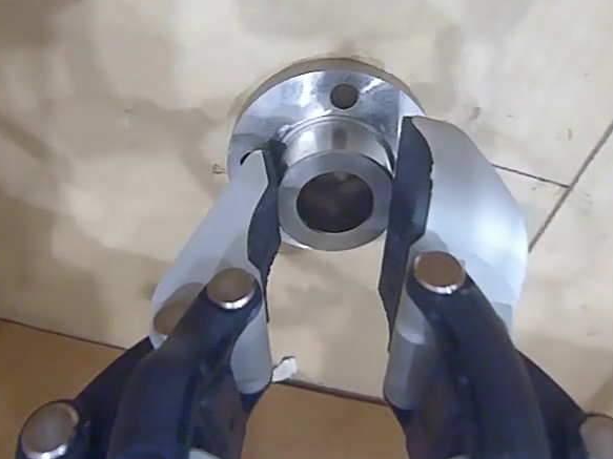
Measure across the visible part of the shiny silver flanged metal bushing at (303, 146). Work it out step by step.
True size: about 4.3 cm
Opposite edges: (235, 125), (391, 173)
Size in the image = sqrt((391 - 235)^2 + (173 - 125)^2) = 163 px
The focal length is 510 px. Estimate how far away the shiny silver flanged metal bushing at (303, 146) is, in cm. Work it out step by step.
Distance from the camera = focal length * true size / size in the image = 510 * 4.3 / 163 = 13.5 cm
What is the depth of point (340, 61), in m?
0.129
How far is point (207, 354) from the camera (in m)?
0.078
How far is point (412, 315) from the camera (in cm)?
8.6
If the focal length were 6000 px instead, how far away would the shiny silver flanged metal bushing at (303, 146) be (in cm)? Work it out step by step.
Distance from the camera = focal length * true size / size in the image = 6000 * 4.3 / 163 = 158.3 cm
